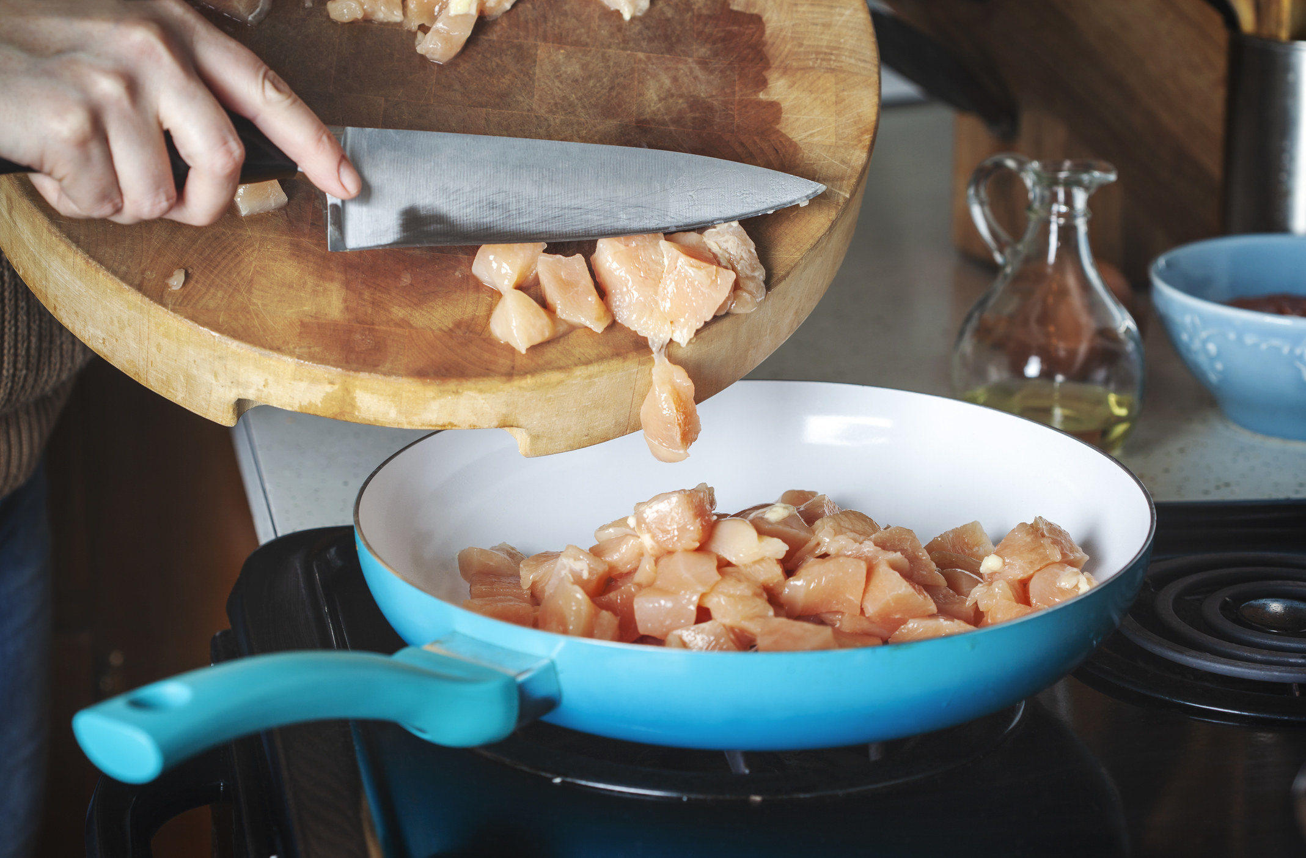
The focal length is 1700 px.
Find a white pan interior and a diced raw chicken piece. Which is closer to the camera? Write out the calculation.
White pan interior: pixel (755, 466), depth: about 74.3 cm
Diced raw chicken piece: pixel (669, 411), depth: about 61.1 cm
Depths: 61.1 < 74.3
Answer: diced raw chicken piece
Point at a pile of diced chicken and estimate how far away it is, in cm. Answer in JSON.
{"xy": [772, 579], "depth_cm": 59.5}
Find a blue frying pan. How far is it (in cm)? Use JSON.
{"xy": [645, 679], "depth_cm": 52.6}
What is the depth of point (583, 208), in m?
0.62
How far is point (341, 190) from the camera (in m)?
0.60
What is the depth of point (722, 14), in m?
0.71
